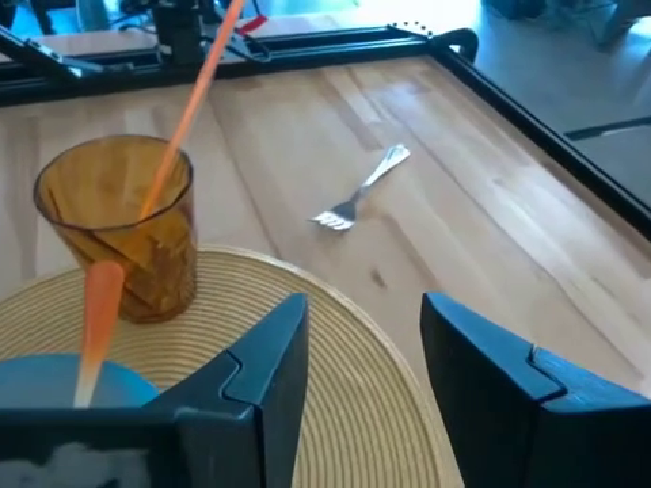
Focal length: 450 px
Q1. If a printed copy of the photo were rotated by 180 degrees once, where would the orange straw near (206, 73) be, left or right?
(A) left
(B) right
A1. (B) right

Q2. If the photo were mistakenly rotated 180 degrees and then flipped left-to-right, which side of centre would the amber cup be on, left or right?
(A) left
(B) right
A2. (A) left

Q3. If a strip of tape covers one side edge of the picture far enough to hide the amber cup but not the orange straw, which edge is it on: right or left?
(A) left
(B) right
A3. (A) left

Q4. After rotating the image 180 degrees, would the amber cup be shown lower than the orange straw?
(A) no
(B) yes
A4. (A) no

